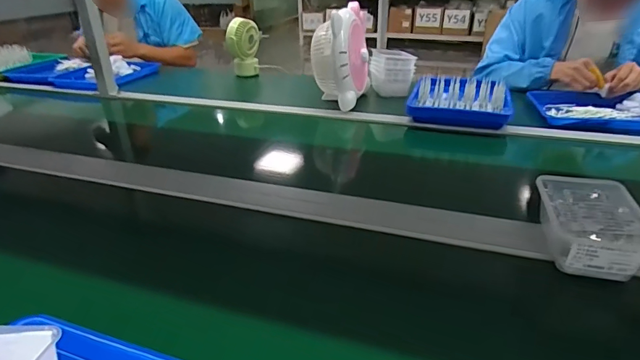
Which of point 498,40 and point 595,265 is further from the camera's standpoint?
point 498,40

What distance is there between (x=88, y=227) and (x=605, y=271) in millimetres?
1700

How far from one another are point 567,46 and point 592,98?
9.52 inches

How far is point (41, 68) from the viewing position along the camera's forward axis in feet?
5.169

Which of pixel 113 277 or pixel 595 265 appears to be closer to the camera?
pixel 595 265

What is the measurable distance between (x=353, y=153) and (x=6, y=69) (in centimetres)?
129.4

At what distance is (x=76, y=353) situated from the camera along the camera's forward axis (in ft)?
1.271

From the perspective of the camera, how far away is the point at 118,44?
5.280ft

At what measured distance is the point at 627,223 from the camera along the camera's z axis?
52.3cm

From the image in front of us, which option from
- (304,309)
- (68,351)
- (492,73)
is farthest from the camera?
(492,73)

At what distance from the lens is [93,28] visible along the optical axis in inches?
48.46

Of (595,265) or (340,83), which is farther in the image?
(340,83)

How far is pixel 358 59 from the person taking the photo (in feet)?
3.713

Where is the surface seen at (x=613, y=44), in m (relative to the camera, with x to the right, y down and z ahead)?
(0.912, -0.421, 1.292)

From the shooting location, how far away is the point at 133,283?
1763mm

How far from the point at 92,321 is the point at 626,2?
2.174 m

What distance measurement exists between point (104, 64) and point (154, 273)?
847 millimetres

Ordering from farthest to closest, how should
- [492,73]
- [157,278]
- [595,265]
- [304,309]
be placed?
1. [157,278]
2. [492,73]
3. [304,309]
4. [595,265]

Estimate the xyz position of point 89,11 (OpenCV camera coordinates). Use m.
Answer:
(-0.671, -0.491, 1.214)

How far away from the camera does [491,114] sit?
999mm

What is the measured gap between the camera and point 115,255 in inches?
67.00

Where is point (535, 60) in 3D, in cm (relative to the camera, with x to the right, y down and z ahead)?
(66.5, -36.6, 128.2)

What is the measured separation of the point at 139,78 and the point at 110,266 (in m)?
0.776
